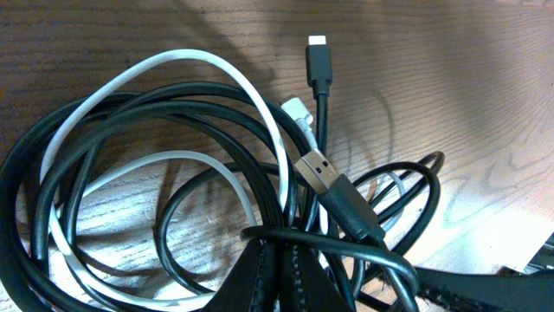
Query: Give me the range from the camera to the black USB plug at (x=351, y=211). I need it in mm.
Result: 92 mm.
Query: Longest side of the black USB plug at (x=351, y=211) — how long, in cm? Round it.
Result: 4 cm.
